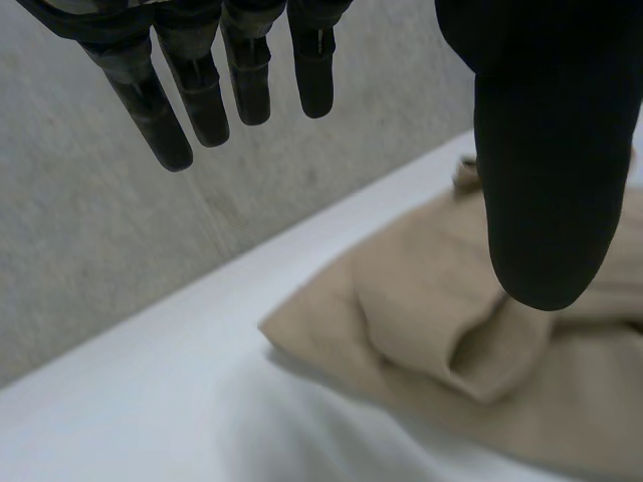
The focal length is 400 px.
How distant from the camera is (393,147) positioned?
2.785 ft

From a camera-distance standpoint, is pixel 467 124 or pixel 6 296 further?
pixel 467 124

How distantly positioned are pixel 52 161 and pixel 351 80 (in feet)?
1.764

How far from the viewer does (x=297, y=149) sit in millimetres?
749

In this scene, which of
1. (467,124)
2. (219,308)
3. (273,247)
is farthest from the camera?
(467,124)

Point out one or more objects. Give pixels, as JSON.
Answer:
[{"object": "tan cloth", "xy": [422, 291]}]

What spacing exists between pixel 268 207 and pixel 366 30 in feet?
1.327

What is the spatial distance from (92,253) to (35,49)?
299mm

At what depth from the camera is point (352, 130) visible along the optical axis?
2.614ft

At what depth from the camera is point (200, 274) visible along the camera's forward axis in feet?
2.291

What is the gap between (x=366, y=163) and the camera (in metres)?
0.823

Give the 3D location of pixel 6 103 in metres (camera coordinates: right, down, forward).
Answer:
(-0.438, -0.195, 0.543)

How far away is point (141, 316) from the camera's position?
2.094 ft

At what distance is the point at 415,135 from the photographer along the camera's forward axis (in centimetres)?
87.1

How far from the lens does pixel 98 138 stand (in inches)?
23.56

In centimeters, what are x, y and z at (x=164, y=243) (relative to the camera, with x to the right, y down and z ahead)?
(-26.7, -0.1, 66.4)

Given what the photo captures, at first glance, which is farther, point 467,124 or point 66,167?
point 467,124

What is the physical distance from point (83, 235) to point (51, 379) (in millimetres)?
212
